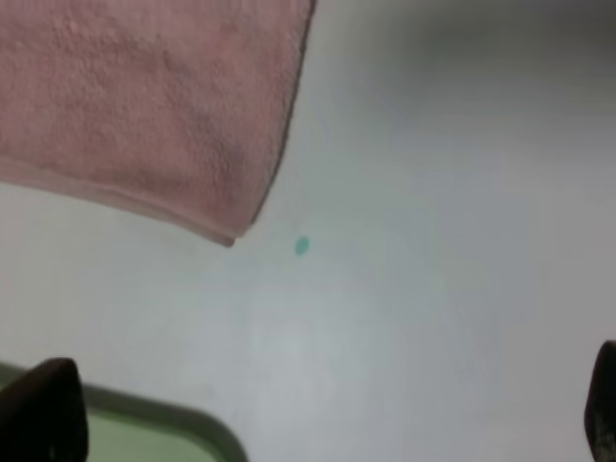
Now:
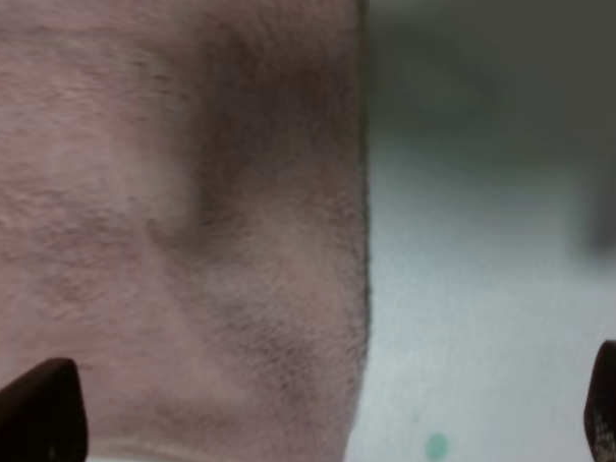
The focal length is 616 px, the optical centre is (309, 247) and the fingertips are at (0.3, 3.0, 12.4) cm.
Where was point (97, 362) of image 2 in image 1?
[107, 133]
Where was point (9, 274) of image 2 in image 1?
[68, 60]
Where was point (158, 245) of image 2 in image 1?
[167, 67]
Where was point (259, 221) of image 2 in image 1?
[233, 67]
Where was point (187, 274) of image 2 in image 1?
[180, 89]
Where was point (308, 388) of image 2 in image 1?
[235, 176]
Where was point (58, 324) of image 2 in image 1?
[91, 98]
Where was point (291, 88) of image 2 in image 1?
out of view
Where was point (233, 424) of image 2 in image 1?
[186, 184]
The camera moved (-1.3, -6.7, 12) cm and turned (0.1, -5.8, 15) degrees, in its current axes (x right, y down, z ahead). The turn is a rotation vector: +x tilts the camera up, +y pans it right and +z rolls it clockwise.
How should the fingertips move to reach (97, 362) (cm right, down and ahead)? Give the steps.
Match in image 1: (107, 133)
Lens distortion: small
Corrected for the turn = (107, 133) rotated by (-0.1, 5.8, -15) degrees = (152, 184)
Disparity in y = 184 − 362 = -178 px
Pixels from centre = 184 − 247 = -63 px
Depth = (focal length × move down − pixels from centre × move ahead) / disparity = (616 × (-6.7) − (-63) × 12) / (-178) = (-4127.2 − (-756)) / (-178) = -3371.2 / (-178) = 18.9 cm
Right of the camera = (x − centre x) × depth / focal length = (97 − 309) × 18.9 / 616 = -6.5 cm
Down from the camera = (y − centre y) × depth / focal length = (362 − 247) × 18.9 / 616 = 3.5 cm
Offset = (right, down, depth) − fingertips = (-6.5, 3.5, 18.9) − (0.3, 3.0, 12.4) = (-6.8, 0.5, 6.5) cm
Would closing now pinch that exact spot? no
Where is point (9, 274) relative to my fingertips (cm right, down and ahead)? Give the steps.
Match in image 1: (68, 60)
Lens distortion: small
Corrected for the turn = (68, 60) rotated by (-0.1, 5.8, -15) degrees = (99, 126)
Disparity in y = 126 − 274 = -148 px
Pixels from centre = 126 − 247 = -121 px
Depth = (focal length × move down − pixels from centre × move ahead) / disparity = (616 × (-6.7) − (-121) × 12) / (-148) = (-4127.2 − (-1452)) / (-148) = -2675.2 / (-148) = 18.1 cm
Right of the camera = (x − centre x) × depth / focal length = (9 − 309) × 18.1 / 616 = -8.8 cm
Down from the camera = (y − centre y) × depth / focal length = (274 − 247) × 18.1 / 616 = 0.8 cm
Offset = (right, down, depth) − fingertips = (-8.8, 0.8, 18.1) − (0.3, 3.0, 12.4) = (-9.1, -2.2, 5.7) cm
Would closing now pinch that exact spot? no
